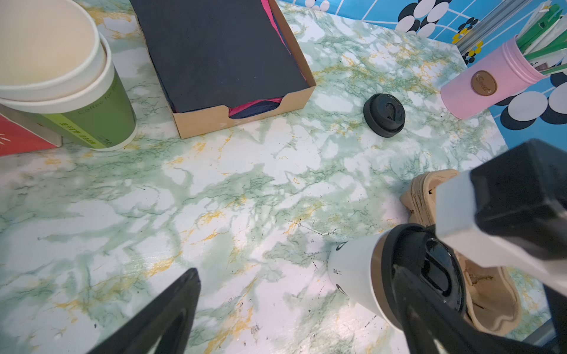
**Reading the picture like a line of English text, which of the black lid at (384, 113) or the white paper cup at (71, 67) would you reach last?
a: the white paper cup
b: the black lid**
b

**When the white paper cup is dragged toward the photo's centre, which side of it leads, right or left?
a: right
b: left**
a

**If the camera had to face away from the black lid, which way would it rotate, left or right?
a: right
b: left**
b

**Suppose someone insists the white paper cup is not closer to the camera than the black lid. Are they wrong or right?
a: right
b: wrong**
b

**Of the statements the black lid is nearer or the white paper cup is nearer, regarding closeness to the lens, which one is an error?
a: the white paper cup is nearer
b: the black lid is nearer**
b

